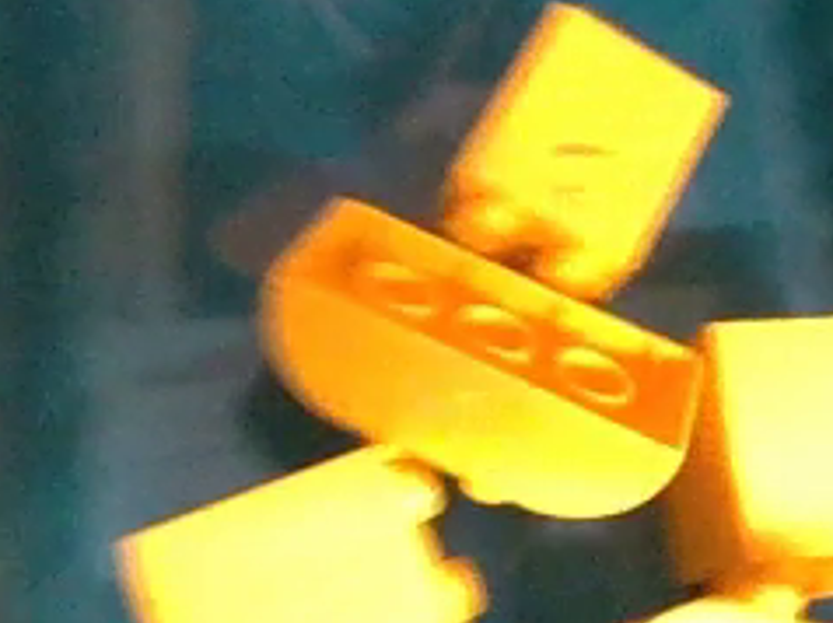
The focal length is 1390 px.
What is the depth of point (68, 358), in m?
0.219
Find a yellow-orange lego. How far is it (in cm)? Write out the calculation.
Pixel: (579, 155)
Opposite edges: (523, 261), (638, 44)
Size in the image = sqrt((638 - 523)**2 + (261 - 44)**2) = 246 px
Actual size ~ 4.3 cm
Distance = focal length * actual size / size in the image = 1390 * 4.3 / 246 = 24.3 cm
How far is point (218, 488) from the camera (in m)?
0.223
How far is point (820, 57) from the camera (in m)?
0.269
